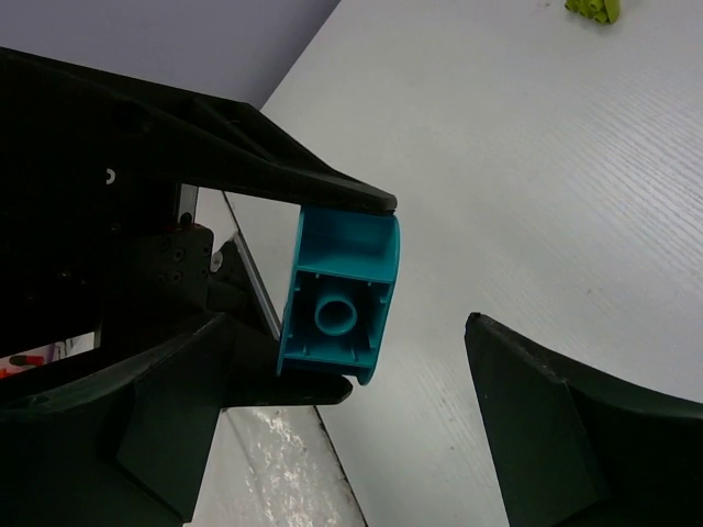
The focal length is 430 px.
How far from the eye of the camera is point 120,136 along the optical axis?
0.366 feet

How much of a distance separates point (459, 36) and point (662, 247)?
286 mm

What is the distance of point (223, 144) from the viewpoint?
12.0cm

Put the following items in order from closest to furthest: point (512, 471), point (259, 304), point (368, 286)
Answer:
point (512, 471)
point (368, 286)
point (259, 304)

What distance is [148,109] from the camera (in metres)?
0.11

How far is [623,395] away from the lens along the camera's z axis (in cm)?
7.5

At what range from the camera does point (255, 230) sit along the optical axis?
58.2cm

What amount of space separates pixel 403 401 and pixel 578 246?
19.0 centimetres

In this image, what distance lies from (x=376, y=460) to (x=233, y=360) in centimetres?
27.7

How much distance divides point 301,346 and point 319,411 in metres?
0.32

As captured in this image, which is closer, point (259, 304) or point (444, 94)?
point (444, 94)

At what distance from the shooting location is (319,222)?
0.465ft

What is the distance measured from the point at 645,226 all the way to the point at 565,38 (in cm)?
18.1

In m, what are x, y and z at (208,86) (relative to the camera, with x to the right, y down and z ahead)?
(-0.207, -0.261, 0.639)

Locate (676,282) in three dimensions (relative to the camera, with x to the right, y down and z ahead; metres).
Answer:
(0.210, 0.013, 0.273)

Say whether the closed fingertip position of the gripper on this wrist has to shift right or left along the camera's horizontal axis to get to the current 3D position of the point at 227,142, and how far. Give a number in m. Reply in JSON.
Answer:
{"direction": "left", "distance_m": 0.035}

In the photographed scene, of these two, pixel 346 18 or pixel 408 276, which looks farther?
pixel 346 18

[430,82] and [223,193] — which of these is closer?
[430,82]

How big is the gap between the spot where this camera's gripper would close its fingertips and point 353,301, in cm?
1.1

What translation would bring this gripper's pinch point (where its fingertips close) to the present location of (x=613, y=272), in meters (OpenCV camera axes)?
(0.184, -0.013, 0.148)

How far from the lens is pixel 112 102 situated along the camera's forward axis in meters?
0.11

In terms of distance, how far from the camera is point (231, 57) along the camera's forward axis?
0.62 metres

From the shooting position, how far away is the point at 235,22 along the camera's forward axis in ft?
1.95

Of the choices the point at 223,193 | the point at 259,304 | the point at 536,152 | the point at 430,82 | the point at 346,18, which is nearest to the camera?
the point at 536,152

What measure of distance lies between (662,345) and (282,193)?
0.27 metres

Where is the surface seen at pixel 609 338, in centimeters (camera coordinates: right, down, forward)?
(17.6, 5.2, 28.9)

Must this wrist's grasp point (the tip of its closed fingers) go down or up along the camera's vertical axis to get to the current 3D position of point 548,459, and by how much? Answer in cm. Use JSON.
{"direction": "down", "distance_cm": 1.9}
